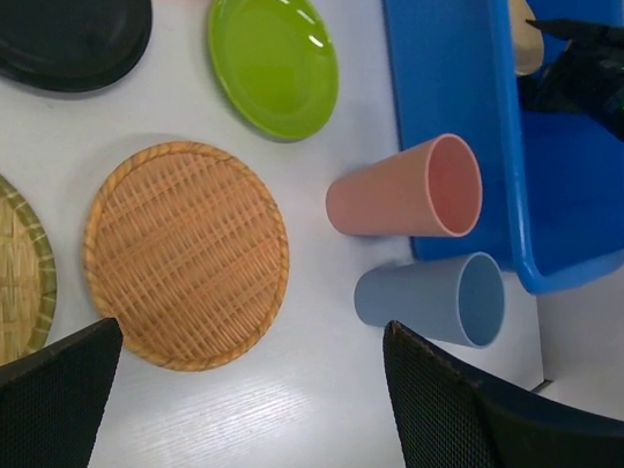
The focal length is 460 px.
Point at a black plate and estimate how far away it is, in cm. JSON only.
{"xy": [67, 43], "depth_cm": 31.1}
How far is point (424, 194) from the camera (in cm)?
36.1
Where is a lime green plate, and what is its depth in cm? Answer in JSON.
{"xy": [273, 57], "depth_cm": 42.2}
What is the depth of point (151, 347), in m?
0.33
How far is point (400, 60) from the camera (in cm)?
51.8
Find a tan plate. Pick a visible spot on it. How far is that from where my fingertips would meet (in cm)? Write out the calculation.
Where the fingertips would meet: at (248, 326), depth ≈ 14.9 cm
Tan plate: at (188, 259), depth ≈ 36.2 cm
Forward = object depth − fingertip depth = 36.2 − 14.9 = 21.3 cm
Right of the fingertips ≈ -5.6 cm
Down from the fingertips ≈ -3.0 cm
Distance = √(forward² + right² + down²) = √(21.3² + (-5.6)² + (-3.0)²) = 22.2 cm
